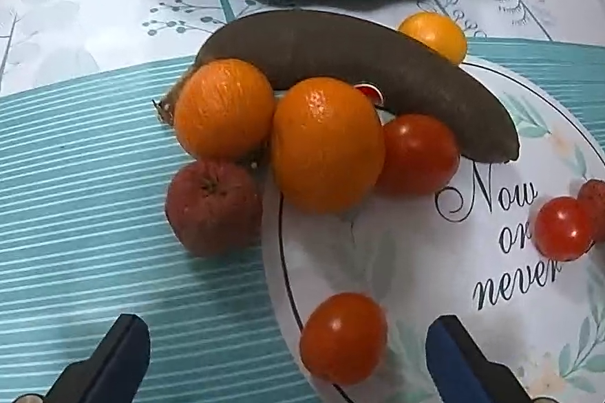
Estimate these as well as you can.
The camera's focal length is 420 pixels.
<question>Sweeping your eyes across this photo in one direction, from which side, left or right, should you start so that the small yellow-orange fruit @ 433,35 is seen before the small tomato @ 564,227?</question>
<answer>left</answer>
<question>In pixel coordinates, is x of the small tomato @ 564,227 minus x of the long brown banana negative or positive?</question>
<answer>positive</answer>
<question>Scanning the photo from top to bottom, do you reach the big red tomato @ 418,153 before the small yellow-orange fruit @ 433,35?</question>
<answer>no</answer>
<question>Pulling a string tight with the dark red wrinkly fruit @ 212,207 as the anchor and the long brown banana as the far end, which way does it stretch in the image, left or right?</question>
<answer>right</answer>
